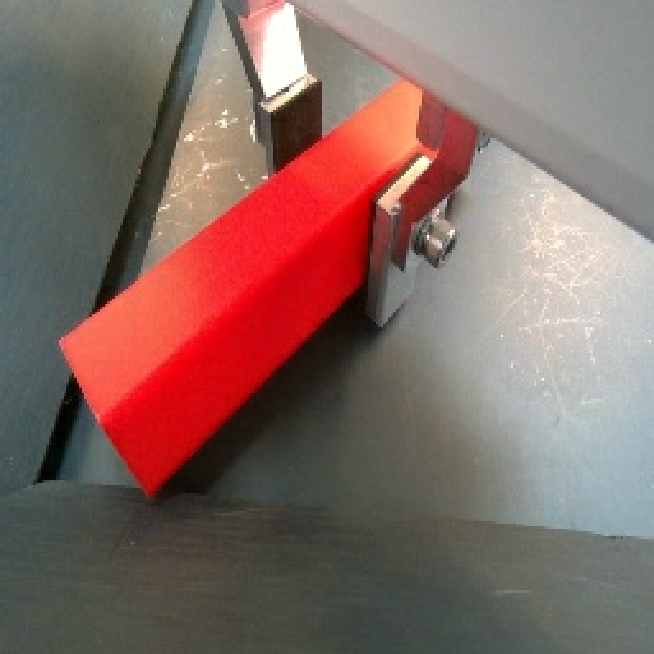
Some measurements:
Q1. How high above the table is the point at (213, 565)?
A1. roughly 2.6 cm

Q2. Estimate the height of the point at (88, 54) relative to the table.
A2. roughly 3.1 cm

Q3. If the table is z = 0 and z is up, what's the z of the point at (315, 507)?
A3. roughly 0.0 cm

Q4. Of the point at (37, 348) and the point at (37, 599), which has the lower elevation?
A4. the point at (37, 348)

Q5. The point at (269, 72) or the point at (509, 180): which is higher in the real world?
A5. the point at (269, 72)

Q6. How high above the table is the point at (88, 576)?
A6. roughly 3.2 cm

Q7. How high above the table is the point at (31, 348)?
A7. roughly 1.8 cm

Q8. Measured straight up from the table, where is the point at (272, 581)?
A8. roughly 2.8 cm

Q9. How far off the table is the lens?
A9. roughly 12.1 cm

